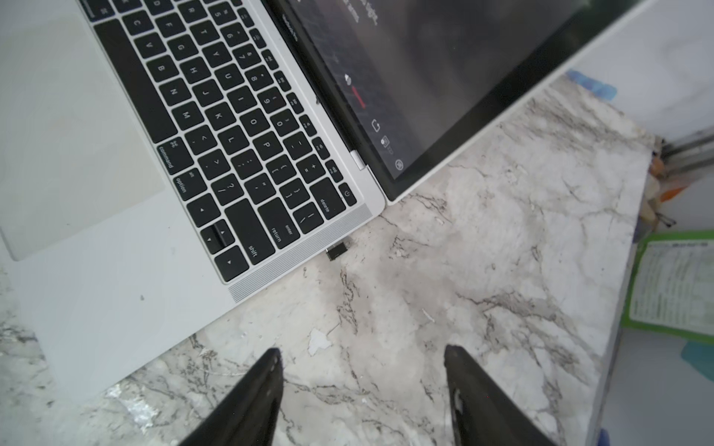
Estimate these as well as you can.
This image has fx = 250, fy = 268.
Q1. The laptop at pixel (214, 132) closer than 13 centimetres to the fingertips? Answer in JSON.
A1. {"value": false}

